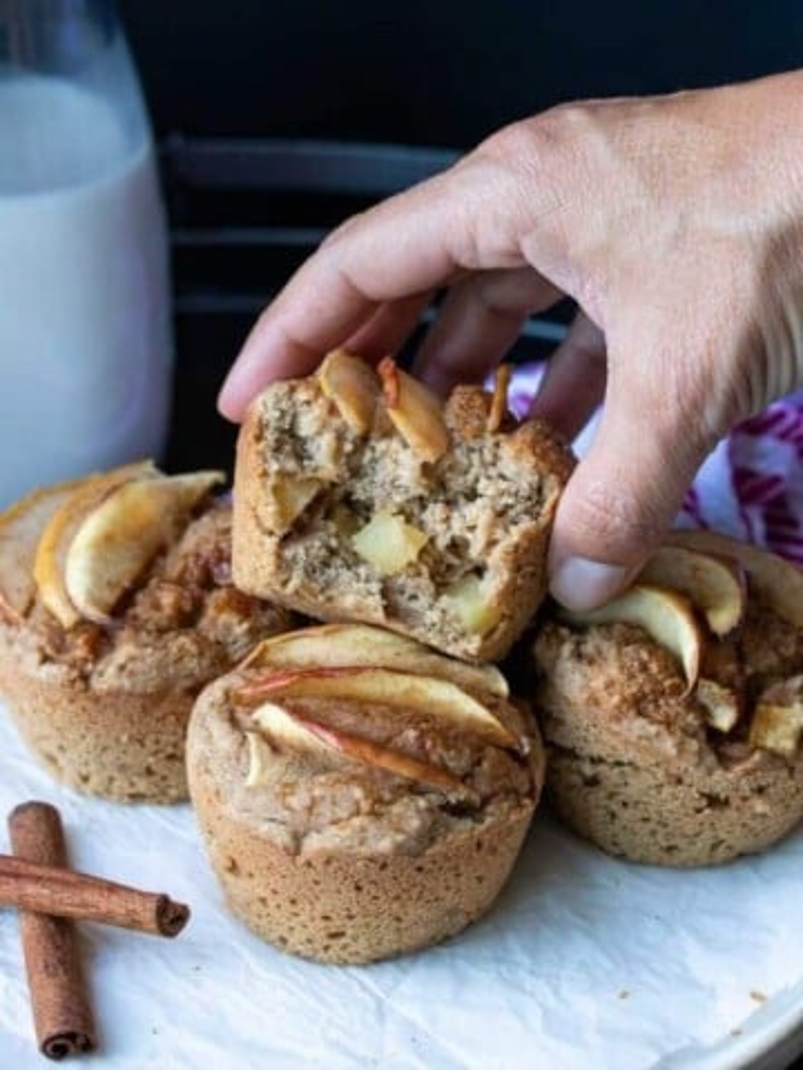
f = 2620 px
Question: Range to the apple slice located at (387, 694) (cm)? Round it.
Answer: 53 cm

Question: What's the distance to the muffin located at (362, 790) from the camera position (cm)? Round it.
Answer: 51 cm

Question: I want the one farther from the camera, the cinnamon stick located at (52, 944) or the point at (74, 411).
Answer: The point at (74, 411)

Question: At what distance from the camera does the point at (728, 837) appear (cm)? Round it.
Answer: 55 cm

